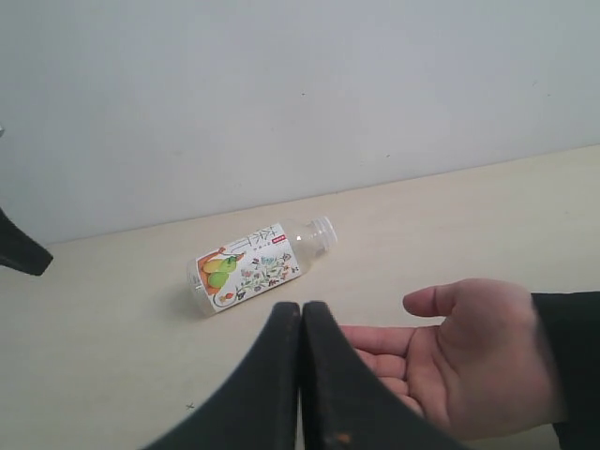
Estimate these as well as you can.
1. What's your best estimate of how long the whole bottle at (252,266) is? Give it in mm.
167
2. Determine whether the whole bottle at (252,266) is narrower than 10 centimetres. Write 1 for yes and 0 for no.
1
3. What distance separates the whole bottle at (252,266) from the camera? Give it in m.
0.48
